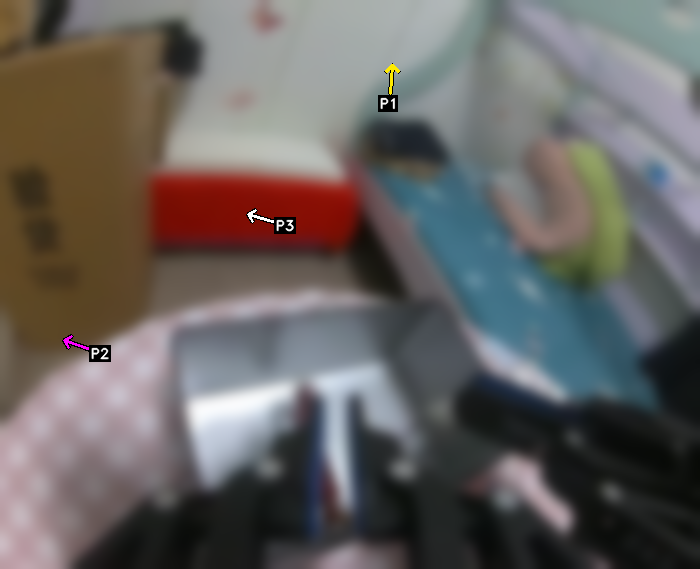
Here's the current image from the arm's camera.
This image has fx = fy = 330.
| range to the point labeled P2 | 709 millimetres |
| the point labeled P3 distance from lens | 1114 millimetres |
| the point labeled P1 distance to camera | 1186 millimetres |
